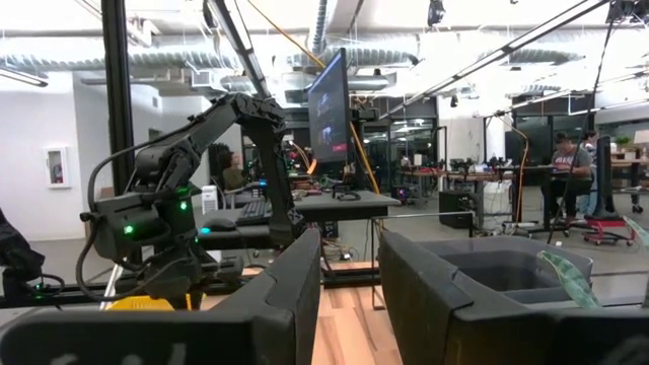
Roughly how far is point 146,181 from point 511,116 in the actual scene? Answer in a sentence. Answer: The segment joining point 146,181 and point 511,116 has a length of 16.6 feet.
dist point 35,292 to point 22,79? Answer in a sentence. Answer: The real-world distance between point 35,292 and point 22,79 is approximately 15.2 feet.
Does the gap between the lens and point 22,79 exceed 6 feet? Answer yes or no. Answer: Yes
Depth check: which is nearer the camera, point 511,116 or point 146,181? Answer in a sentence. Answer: Between point 511,116 and point 146,181, the one more in the foreground is point 146,181.
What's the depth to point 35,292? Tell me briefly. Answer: From the lens, point 35,292 is about 2.3 feet away.
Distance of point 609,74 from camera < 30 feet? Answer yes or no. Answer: Yes
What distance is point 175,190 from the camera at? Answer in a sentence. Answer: The distance from the camera to point 175,190 comes out to 1.5 feet.
